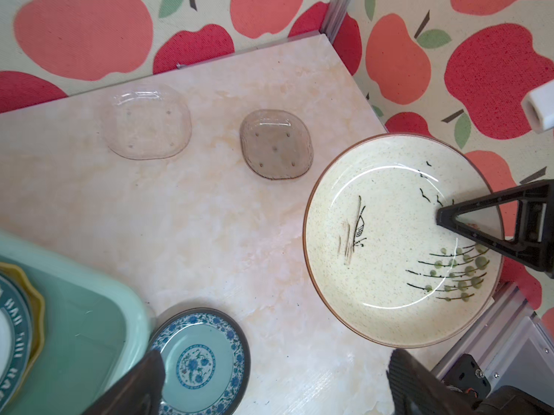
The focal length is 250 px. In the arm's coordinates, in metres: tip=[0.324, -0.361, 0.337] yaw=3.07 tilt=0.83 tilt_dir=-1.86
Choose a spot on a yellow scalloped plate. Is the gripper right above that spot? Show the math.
Yellow scalloped plate: at (36, 294)
Spot straight below the gripper: (228, 324)
Gap right in the image ≈ -0.248 m
Gap up in the image ≈ 0.038 m
Image right, in the arm's axes = (cos(yaw), sin(yaw)) = (cos(3.07), sin(3.07)) = (-0.997, 0.072)
Image up, in the arm's axes = (-sin(yaw), cos(yaw)) = (-0.072, -0.997)
Move = gap right * image right + gap up * image up = -0.248 * (-0.997, 0.072) + 0.038 * (-0.072, -0.997) = (0.245, -0.056) m
Target = tip + move = (0.324, -0.361) + (0.245, -0.056) = (0.569, -0.417) m
Distance to move = sqrt(0.245^2 + (-0.056)^2) = 0.251 m
Lined up (within 0.02 m)? 0.251 >= 0.02, so no
